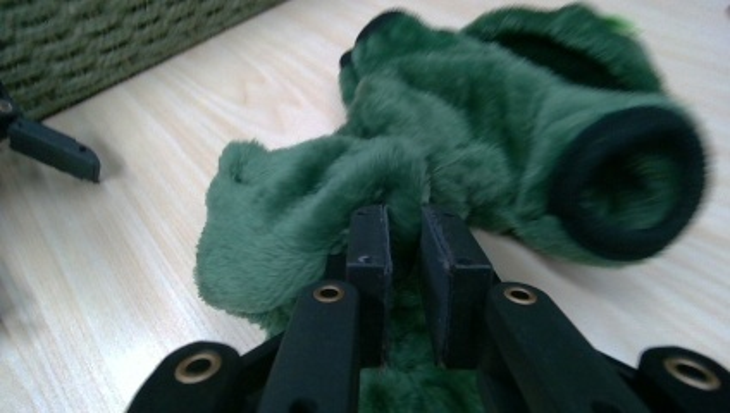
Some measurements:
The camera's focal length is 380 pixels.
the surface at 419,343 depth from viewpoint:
94 mm
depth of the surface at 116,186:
210 mm
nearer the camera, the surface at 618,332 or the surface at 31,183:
The surface at 618,332
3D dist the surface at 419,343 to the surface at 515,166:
80 mm
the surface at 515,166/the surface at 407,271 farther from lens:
The surface at 515,166
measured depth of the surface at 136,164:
218 mm
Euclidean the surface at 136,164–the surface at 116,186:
17 mm
